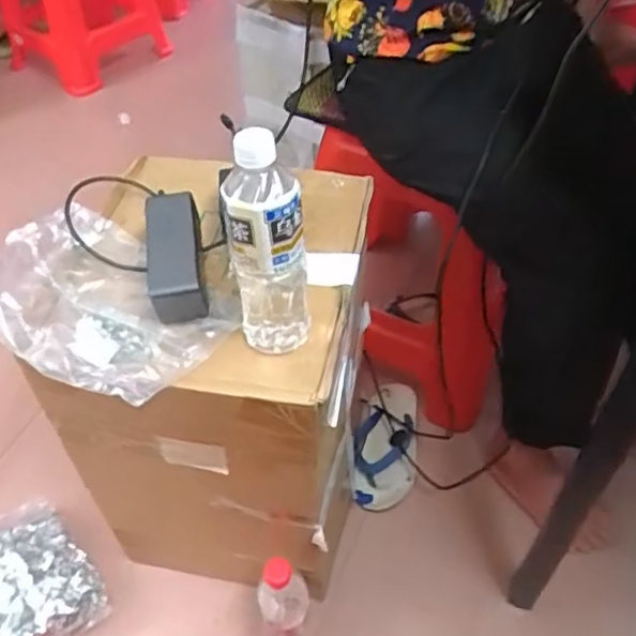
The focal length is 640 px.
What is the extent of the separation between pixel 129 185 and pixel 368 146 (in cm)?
30.4

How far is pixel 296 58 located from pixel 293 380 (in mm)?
729

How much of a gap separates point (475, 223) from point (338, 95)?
244 mm

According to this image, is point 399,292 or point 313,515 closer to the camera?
point 313,515

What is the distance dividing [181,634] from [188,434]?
41.0 cm

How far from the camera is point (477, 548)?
93.1cm

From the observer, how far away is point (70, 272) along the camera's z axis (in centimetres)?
66.4

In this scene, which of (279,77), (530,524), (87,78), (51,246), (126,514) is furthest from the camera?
(87,78)

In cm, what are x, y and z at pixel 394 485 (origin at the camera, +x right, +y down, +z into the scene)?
(11.8, 25.8, 99.5)

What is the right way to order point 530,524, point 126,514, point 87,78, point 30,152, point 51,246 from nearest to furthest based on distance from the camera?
point 51,246 → point 126,514 → point 530,524 → point 87,78 → point 30,152

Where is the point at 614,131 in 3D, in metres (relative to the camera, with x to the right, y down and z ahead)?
(0.264, -0.167, 0.575)

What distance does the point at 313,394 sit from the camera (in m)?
0.569

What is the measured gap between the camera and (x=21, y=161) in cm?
185.5

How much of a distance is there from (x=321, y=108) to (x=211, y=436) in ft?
1.515

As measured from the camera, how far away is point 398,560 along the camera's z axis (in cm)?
96.0

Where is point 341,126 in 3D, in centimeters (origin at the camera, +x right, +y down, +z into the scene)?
(3.0, -24.9, 83.4)

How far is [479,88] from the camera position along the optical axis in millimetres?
776

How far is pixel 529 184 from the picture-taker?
0.681m

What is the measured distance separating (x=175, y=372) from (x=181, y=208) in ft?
0.578

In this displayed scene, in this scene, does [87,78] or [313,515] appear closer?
[313,515]

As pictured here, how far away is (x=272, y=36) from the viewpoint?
1114mm

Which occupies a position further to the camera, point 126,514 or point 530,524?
point 530,524

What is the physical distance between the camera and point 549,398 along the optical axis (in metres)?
0.800
